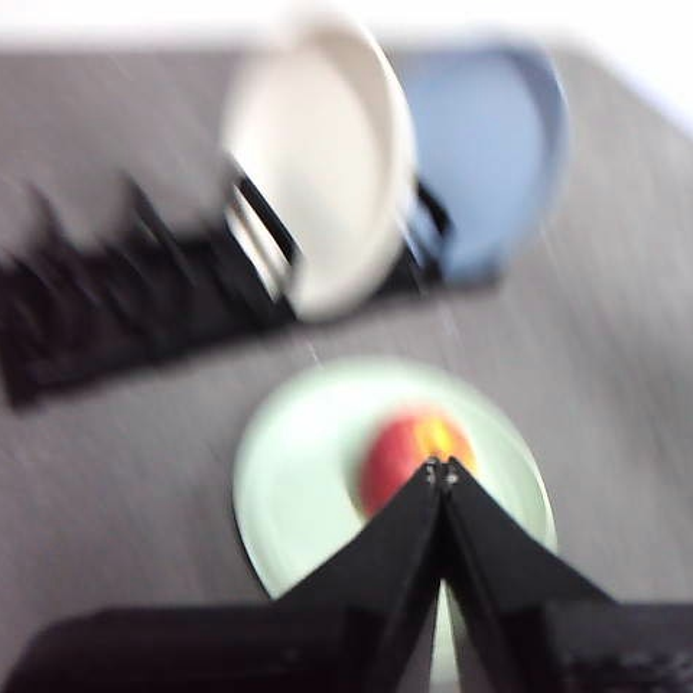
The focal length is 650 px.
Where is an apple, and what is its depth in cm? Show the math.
Position in the image: (416, 436)
Edge pixels: (361, 475), (462, 431)
Size in the image = √((462 - 361)² + (475 - 431)²) = 110 px
Real size ≈ 6.8 cm
Distance from the camera = focal length · real size / size in the image = 650 · 6.8 / 110 = 40.2 cm
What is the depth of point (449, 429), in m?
0.41
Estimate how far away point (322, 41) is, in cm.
48.1
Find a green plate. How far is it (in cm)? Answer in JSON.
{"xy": [306, 439], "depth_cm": 44.0}
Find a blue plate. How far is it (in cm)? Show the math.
Position in the image: (490, 111)
Edge pixels: (480, 48), (493, 273)
Size in the image = √((493 - 480)² + (273 - 48)²) = 225 px
Real size ≈ 19.7 cm
Distance from the camera = focal length · real size / size in the image = 650 · 19.7 / 225 = 56.9 cm
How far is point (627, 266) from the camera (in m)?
0.70
